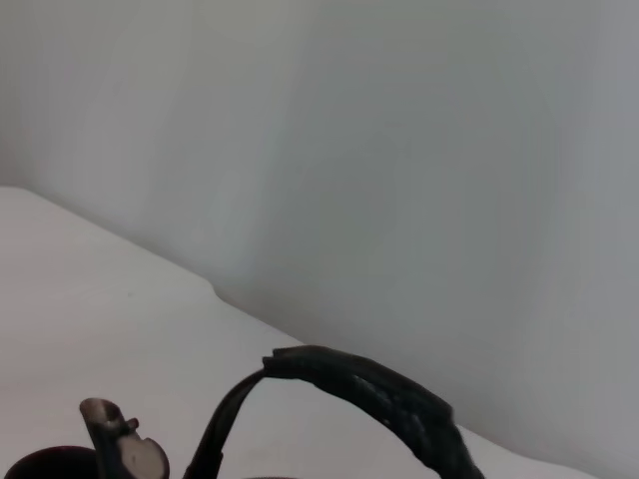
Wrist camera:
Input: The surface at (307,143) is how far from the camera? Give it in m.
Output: The surface at (307,143) sits about 0.585m away.
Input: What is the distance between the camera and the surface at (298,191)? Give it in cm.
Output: The surface at (298,191) sits about 59.6cm away.
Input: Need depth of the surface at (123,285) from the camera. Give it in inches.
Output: Close to 24.1in.
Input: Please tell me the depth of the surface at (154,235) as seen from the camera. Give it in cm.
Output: Roughly 74.2cm.
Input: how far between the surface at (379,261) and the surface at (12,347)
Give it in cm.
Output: About 30.3cm, straight-line.
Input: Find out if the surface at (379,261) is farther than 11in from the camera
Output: yes
